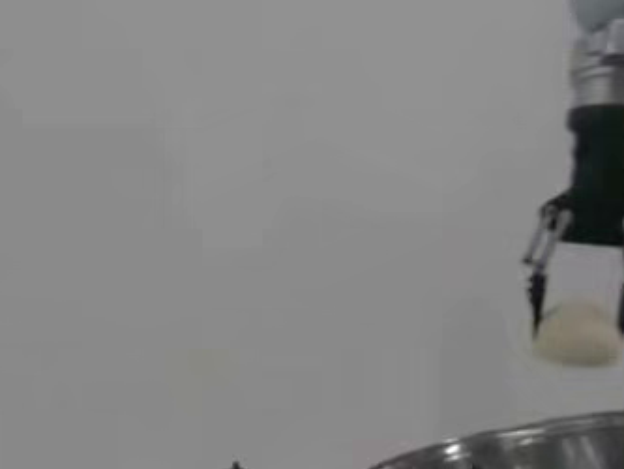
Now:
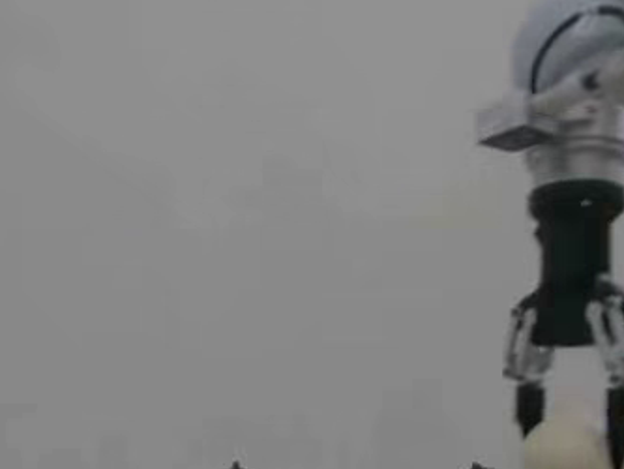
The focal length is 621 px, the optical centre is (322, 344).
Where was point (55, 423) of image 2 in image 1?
[63, 366]
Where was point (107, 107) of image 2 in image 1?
[91, 45]
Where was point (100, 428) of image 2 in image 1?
[108, 369]
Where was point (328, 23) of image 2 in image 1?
out of view
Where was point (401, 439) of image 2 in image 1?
[404, 368]
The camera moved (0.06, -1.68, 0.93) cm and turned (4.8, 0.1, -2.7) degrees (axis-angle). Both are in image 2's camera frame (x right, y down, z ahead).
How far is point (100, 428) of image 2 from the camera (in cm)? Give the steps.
Same point in image 1: (108, 369)
Lens distortion: small
Corrected for the turn = (108, 369) rotated by (-4.8, -0.1, 2.7) degrees = (103, 411)
Disparity in y = 411 − 428 = -17 px
Pixels from centre = 411 − 344 = 67 px
Depth = (focal length × move down − pixels from centre × move ahead) / disparity = (621 × (-1.68) − 67 × 0.93) / (-17) = (-1043.28 − 62.31) / (-17) = -1105.59 / (-17) = 65.0 cm
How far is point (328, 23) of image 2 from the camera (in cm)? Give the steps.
Same point in image 1: out of view, so can't triangulate
Depth ≈ 70.3 cm
